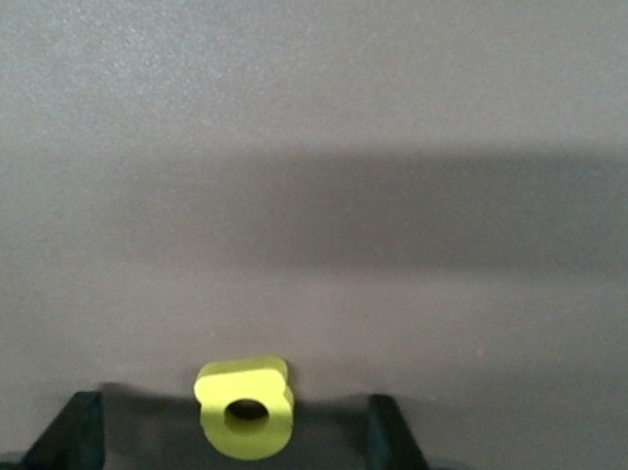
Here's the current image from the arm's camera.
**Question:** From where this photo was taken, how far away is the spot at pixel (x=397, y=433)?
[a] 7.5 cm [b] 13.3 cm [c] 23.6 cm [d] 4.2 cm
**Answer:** [b] 13.3 cm

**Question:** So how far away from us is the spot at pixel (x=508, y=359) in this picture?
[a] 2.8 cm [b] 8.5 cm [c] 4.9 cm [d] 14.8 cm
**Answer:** [d] 14.8 cm

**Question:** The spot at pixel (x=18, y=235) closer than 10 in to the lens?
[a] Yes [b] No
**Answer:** [a] Yes

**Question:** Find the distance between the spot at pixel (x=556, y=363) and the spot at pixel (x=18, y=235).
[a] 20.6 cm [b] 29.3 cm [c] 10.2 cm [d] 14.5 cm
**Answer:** [d] 14.5 cm

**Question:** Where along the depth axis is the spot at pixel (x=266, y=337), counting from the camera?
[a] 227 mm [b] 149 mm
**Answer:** [b] 149 mm

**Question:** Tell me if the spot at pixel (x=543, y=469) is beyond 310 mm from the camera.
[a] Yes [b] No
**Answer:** [b] No

